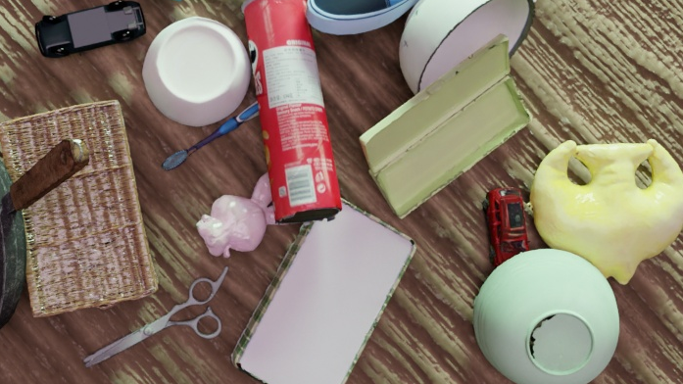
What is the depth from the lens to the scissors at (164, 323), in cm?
92.5
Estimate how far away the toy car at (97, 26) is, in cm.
94.1
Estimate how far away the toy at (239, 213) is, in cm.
93.0
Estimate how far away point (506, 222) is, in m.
0.94
